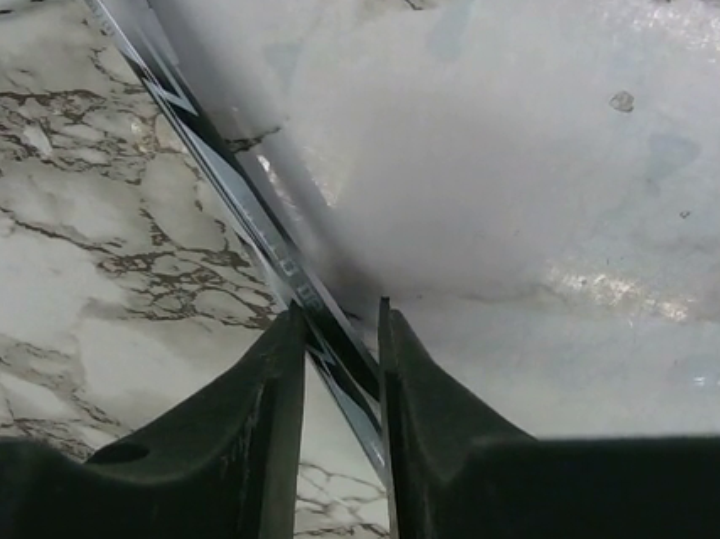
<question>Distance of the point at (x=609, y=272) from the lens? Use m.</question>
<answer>It's roughly 0.15 meters from the lens.</answer>
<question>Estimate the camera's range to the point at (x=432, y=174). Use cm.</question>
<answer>I'd say 14 centimeters.</answer>
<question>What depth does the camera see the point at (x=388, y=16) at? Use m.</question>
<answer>About 0.13 meters from the camera.</answer>
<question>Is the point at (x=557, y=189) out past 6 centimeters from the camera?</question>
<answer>Yes</answer>
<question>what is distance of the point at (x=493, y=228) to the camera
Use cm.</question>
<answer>Somewhere near 15 centimeters.</answer>
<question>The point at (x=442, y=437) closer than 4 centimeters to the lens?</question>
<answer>No</answer>
